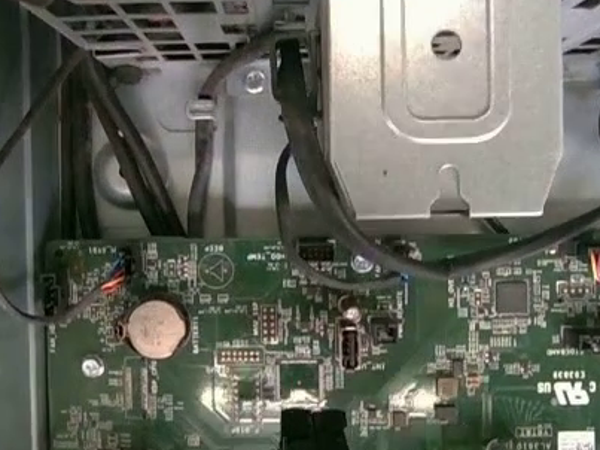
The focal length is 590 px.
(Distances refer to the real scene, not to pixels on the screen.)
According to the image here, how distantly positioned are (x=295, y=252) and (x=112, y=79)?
9.3 cm

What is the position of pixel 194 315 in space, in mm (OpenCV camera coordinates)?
(-37, 31, 206)

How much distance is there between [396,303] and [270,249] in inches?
1.87

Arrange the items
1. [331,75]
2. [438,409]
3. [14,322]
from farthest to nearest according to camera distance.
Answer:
1. [438,409]
2. [14,322]
3. [331,75]

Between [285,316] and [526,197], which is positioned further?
[285,316]

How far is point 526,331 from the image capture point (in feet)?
0.684

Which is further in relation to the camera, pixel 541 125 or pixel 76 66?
pixel 76 66

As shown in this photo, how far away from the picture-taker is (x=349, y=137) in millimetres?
122

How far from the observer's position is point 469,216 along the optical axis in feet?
0.409

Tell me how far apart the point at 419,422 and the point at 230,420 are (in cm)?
6.6

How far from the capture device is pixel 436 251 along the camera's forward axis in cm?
20.7

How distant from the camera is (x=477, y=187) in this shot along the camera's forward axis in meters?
0.123

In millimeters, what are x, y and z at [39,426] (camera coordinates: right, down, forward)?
(-90, 70, 202)

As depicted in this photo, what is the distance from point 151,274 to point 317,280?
0.058m

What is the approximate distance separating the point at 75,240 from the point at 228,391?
75 millimetres

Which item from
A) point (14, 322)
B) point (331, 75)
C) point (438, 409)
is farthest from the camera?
point (438, 409)

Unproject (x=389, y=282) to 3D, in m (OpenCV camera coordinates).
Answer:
(0.031, 0.020, 0.206)

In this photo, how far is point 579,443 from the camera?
21.1 centimetres

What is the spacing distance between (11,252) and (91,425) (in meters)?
0.068

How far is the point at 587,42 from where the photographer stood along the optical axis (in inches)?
7.61

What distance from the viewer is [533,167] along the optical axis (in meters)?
0.124

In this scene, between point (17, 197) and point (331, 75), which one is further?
point (17, 197)

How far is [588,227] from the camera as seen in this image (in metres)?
0.196
